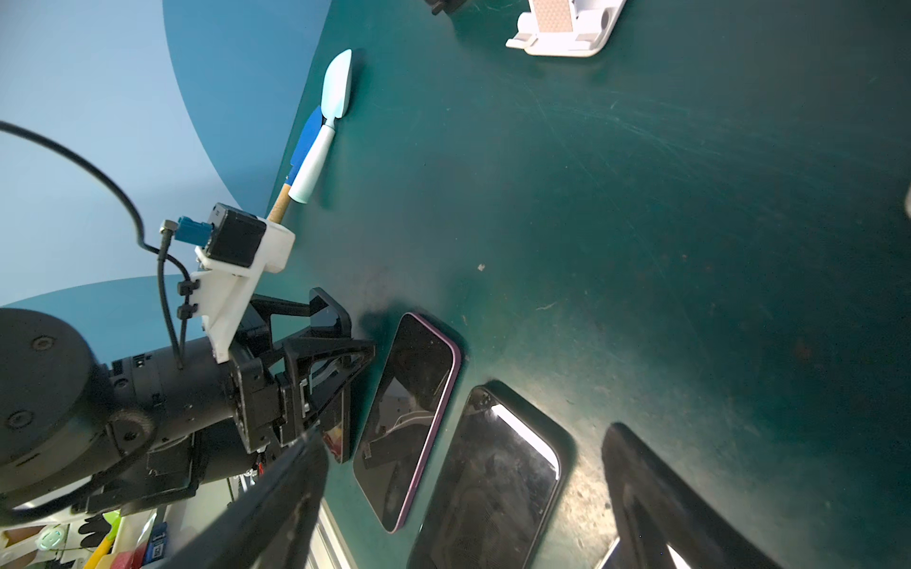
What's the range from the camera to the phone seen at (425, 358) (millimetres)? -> 252
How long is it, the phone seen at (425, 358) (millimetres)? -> 152
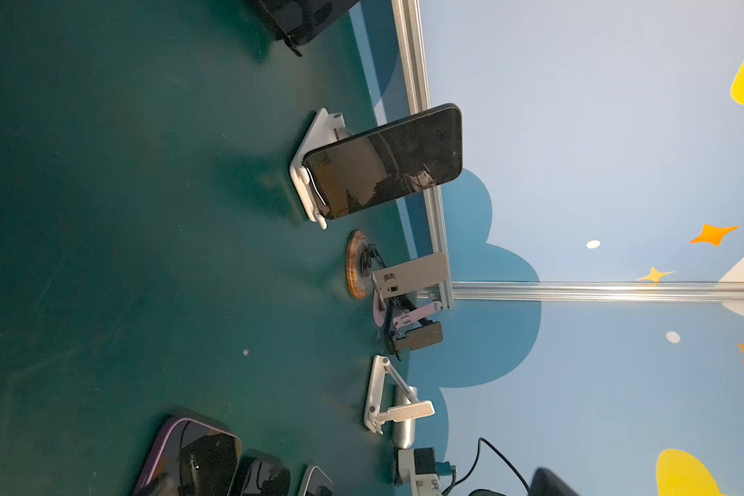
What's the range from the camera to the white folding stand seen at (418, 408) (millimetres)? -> 540
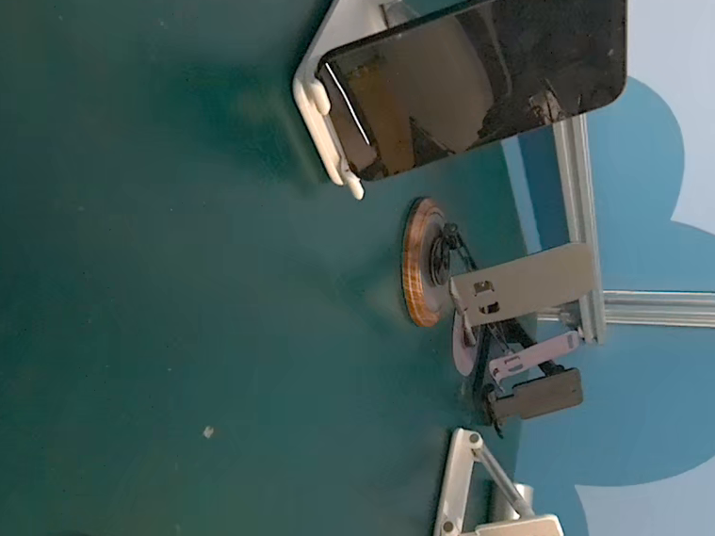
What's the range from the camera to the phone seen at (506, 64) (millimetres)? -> 288
